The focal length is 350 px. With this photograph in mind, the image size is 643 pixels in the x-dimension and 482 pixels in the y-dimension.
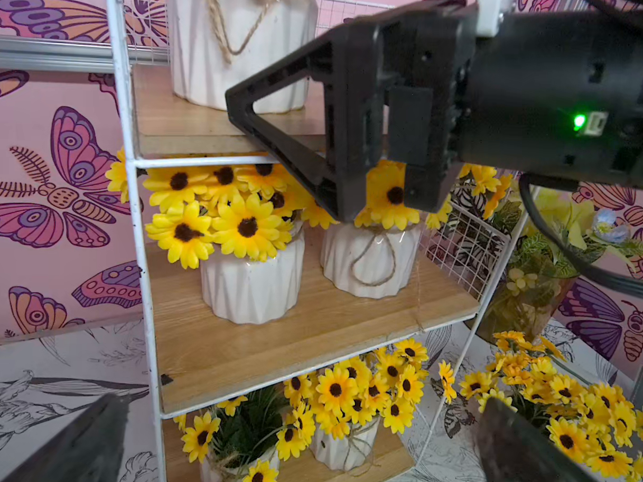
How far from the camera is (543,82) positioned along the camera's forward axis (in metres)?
0.118

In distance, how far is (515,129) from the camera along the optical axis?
127 millimetres

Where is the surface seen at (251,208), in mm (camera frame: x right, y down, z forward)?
(-41, -18, 201)

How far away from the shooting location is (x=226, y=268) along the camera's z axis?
272 mm

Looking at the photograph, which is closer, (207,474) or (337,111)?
(337,111)

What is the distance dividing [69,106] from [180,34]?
381 mm

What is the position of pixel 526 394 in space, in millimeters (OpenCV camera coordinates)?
(235, 164, 438)

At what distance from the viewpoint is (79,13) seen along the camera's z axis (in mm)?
403

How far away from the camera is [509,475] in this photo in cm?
8.9

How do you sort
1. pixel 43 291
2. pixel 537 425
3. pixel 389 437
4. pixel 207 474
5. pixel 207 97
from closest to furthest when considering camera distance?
pixel 207 97 → pixel 207 474 → pixel 537 425 → pixel 389 437 → pixel 43 291

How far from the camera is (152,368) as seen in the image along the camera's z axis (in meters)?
0.209

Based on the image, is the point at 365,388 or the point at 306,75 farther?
the point at 365,388

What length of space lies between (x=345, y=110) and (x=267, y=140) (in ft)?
0.189

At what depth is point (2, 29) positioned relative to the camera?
0.380 m

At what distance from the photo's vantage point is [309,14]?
0.195 m

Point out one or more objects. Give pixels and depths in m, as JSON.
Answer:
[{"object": "shelves", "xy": [306, 343], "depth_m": 0.293}]

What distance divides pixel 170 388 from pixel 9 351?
1.533ft

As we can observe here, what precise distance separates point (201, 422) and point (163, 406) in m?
0.125
